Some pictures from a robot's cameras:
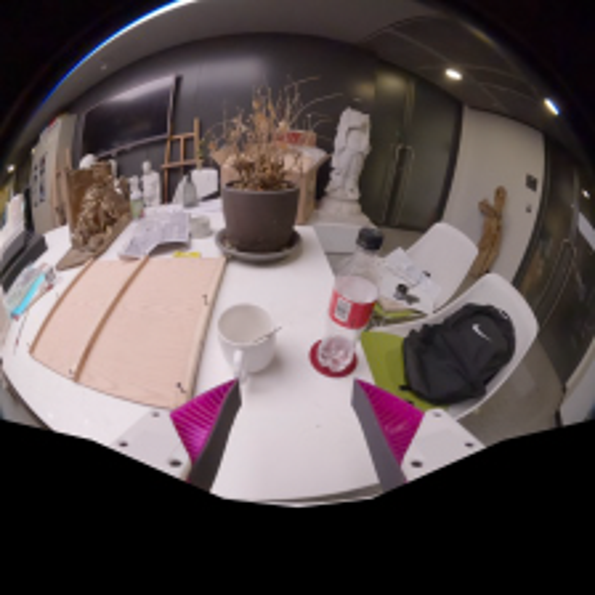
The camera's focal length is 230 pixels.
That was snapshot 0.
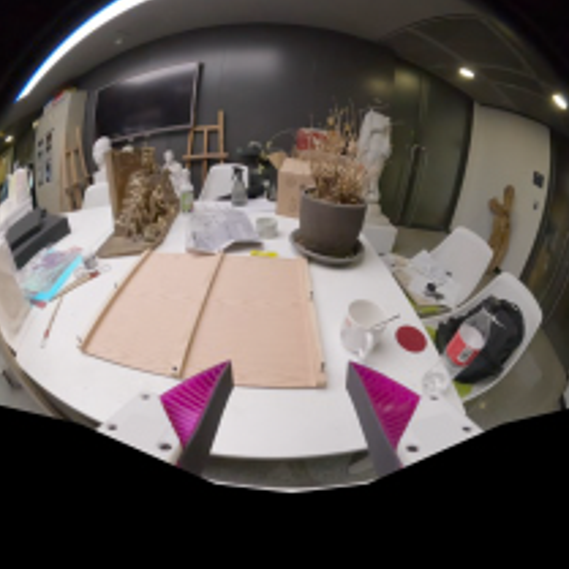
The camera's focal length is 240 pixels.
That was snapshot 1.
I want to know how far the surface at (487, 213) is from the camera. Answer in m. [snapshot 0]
2.218 m or so.
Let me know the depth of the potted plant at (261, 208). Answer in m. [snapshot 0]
Approximately 0.554 m.
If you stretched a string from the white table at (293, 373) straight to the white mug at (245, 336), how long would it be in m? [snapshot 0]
0.106 m
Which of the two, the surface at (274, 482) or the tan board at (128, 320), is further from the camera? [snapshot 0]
The tan board at (128, 320) lies farther out.
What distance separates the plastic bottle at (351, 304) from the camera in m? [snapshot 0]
I'd say 0.276 m.
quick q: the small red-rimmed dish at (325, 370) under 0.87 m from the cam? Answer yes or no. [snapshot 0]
Yes.
